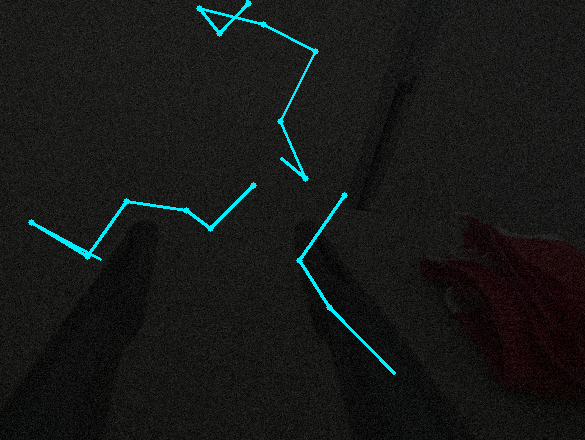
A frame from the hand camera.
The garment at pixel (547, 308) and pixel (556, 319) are 0.8 centimetres apart.
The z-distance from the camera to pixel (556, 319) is 25.1 centimetres.
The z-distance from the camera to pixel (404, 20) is 61.5 centimetres.
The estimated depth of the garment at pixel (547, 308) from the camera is 25.5 centimetres.
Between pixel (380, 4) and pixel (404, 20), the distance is 5.1 centimetres.
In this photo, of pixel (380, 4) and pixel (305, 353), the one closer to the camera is pixel (305, 353).
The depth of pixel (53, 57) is 55.6 centimetres.
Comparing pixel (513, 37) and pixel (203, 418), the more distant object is pixel (513, 37).
